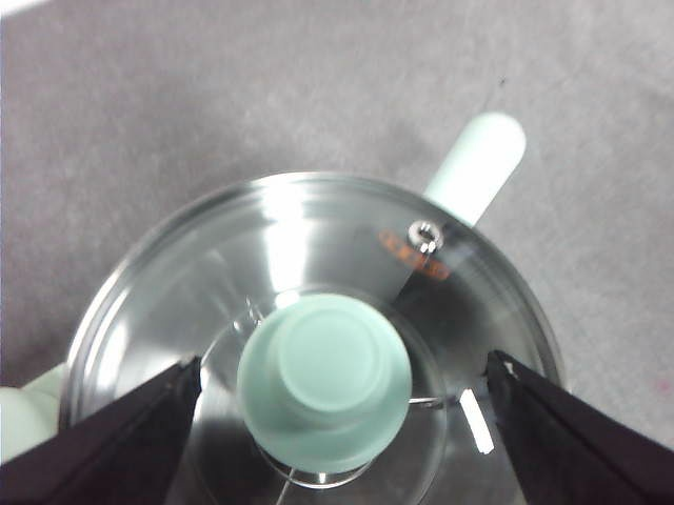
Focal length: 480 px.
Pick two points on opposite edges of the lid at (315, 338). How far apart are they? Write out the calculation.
Physical span: about 15.6 cm
Endpoints: (75, 338), (550, 338)
Apparent span = 550 - 75 = 475 px
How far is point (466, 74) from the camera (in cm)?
40.6
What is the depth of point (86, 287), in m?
0.307
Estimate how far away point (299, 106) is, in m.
0.378
